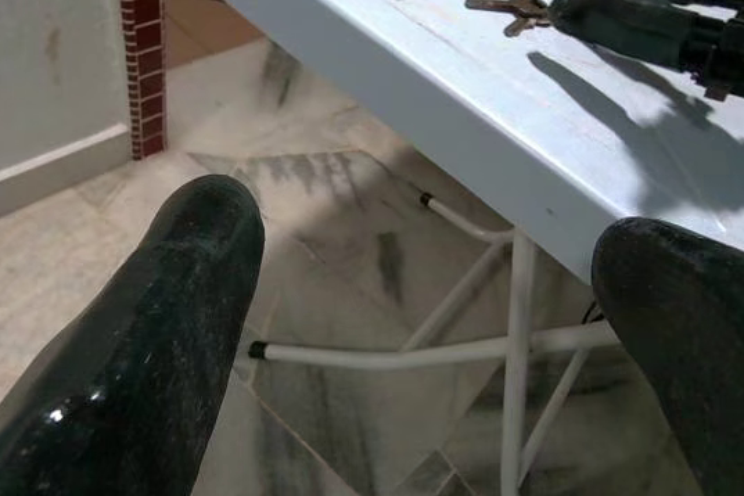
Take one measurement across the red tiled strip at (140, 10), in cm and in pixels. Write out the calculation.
Real size: about 6.1 cm
Opposite edges: (121, 12), (162, 8)
Size in the image = sqrt((162 - 121)^2 + (12 - 8)^2) = 41 px
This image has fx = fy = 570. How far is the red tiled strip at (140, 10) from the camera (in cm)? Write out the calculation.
Distance from the camera = focal length * real size / size in the image = 570 * 6.1 / 41 = 84.8 cm
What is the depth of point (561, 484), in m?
0.892
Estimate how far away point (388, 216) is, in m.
1.128
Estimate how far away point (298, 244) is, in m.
1.026
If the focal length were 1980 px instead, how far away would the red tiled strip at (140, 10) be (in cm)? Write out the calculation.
Distance from the camera = focal length * real size / size in the image = 1980 * 6.1 / 41 = 294.6 cm
